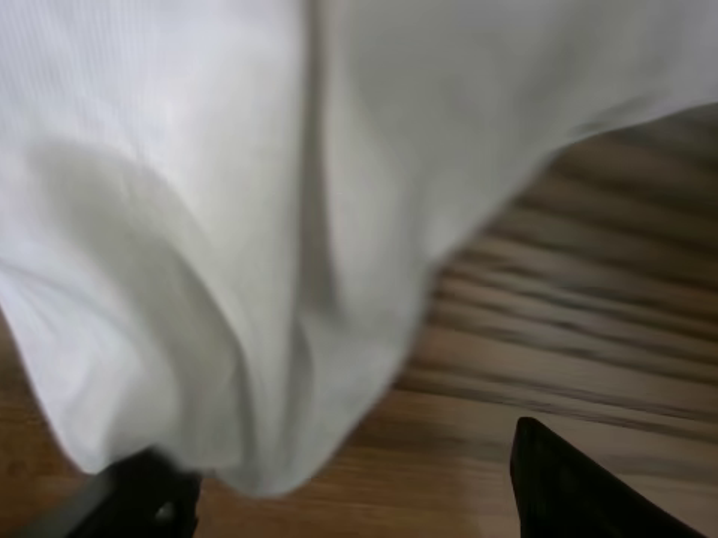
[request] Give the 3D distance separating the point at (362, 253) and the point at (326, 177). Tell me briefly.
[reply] As the crow flies, the point at (362, 253) to the point at (326, 177) is 1.8 centimetres.
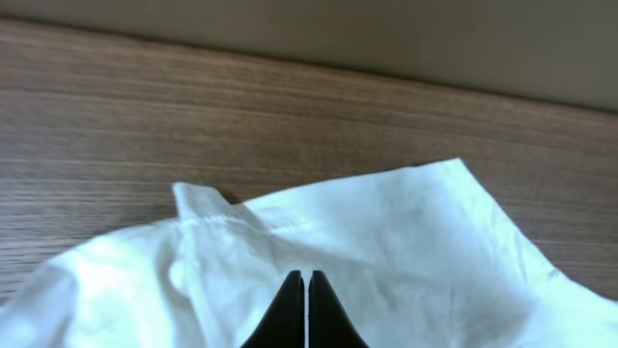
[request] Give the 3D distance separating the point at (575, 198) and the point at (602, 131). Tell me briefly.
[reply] As the crow flies, the point at (575, 198) to the point at (602, 131) is 6.6 centimetres.
